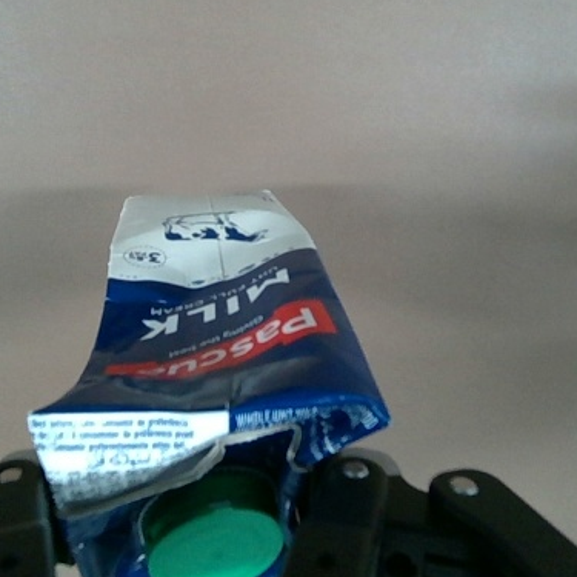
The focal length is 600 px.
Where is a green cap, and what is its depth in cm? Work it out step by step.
Position in the image: (210, 530)
Edge pixels: (145, 541), (275, 518)
Size in pixels = sqrt((275 - 145)**2 + (541 - 518)**2) = 132 px
True size ~ 2.4 cm
Depth = focal length * true size / size in pixels = 600 * 2.4 / 132 = 10.9 cm
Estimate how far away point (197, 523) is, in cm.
10.4
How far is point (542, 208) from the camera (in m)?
0.486
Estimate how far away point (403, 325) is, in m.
0.496
